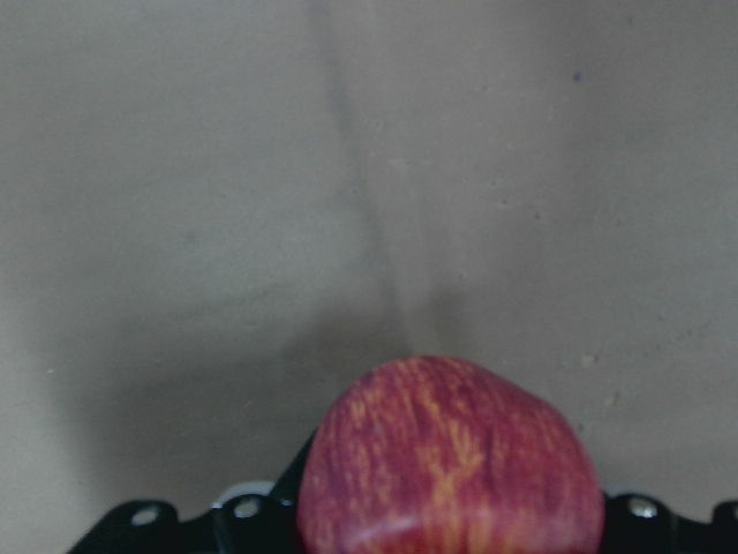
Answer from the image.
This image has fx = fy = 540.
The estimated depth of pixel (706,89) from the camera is 14.3 centimeters.
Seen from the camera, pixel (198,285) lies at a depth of 15.9 centimeters.
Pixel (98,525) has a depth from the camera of 10.3 centimeters.
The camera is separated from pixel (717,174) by 14.7 centimeters.
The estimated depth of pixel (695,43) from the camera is 14.0 centimeters.
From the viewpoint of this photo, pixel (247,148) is 15.0 centimeters away.
